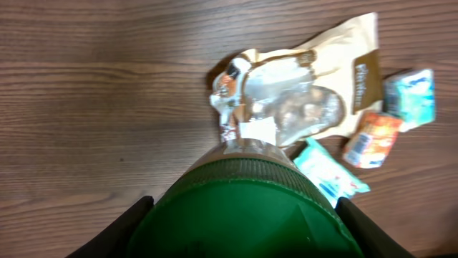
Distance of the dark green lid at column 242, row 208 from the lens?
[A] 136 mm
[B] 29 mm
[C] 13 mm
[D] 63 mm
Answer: D
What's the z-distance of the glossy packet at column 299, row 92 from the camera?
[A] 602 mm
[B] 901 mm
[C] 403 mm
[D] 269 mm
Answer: D
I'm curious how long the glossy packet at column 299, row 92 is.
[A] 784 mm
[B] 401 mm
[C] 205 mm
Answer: C
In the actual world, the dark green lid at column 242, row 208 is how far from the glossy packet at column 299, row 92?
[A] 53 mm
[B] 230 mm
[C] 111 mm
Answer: B
